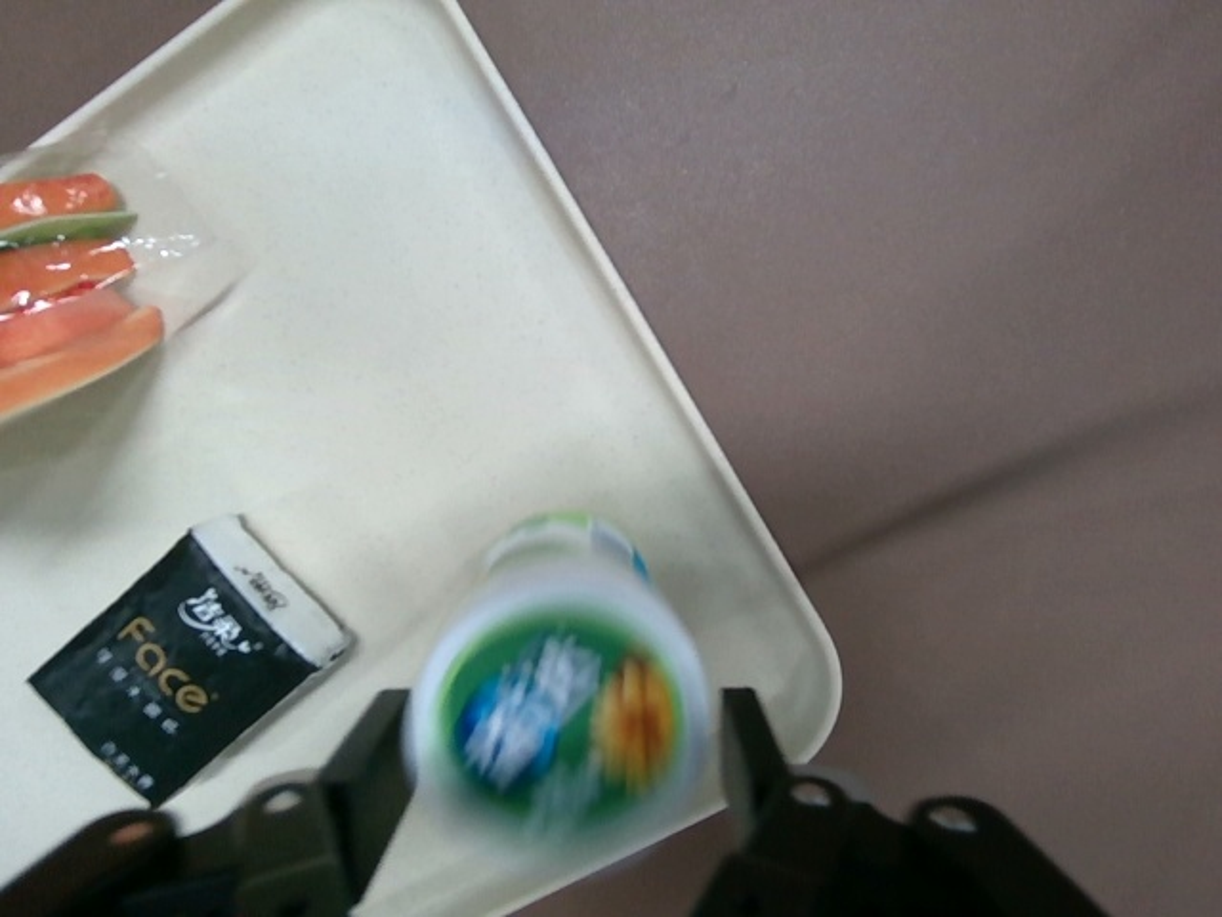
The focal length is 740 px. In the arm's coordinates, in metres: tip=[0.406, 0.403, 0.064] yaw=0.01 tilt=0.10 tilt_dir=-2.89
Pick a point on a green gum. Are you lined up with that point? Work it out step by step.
Green gum: pixel (560, 703)
Where the gripper would land: (573, 712)
Offset right in the image ~ 0.001 m
Offset up in the image ~ 0.014 m
Image right, in the arm's axes = (cos(yaw), sin(yaw)) = (cos(0.01), sin(0.01)) = (1.000, 0.010)
Image up, in the arm's axes = (-sin(yaw), cos(yaw)) = (-0.010, 1.000)
Move = offset right * image right + offset up * image up = 0.001 * (1.000, 0.010) + 0.014 * (-0.010, 1.000) = (0.001, 0.014) m
New position = tip + move = (0.406, 0.403) + (0.001, 0.014) = (0.407, 0.417) m
Length of the move = sqrt(0.001**2 + 0.014**2) = 0.014 m
Lined up (within 0.02 m)? 0.014 < 0.02, so yes
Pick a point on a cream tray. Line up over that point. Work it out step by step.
Cream tray: pixel (382, 344)
Where the gripper would land: (573, 712)
Offset right in the image ~ -0.065 m
Offset up in the image ~ 0.078 m
Image right, in the arm's axes = (cos(yaw), sin(yaw)) = (cos(0.01), sin(0.01)) = (1.000, 0.010)
Image up, in the arm's axes = (-sin(yaw), cos(yaw)) = (-0.010, 1.000)
Move = offset right * image right + offset up * image up = -0.065 * (1.000, 0.010) + 0.078 * (-0.010, 1.000) = (-0.066, 0.077) m
New position = tip + move = (0.406, 0.403) + (-0.066, 0.077) = (0.340, 0.480) m
Length of the move = sqrt((-0.066)**2 + 0.077**2) = 0.101 m
Already lined up (within 0.02 m)? 0.101 >= 0.02, so no
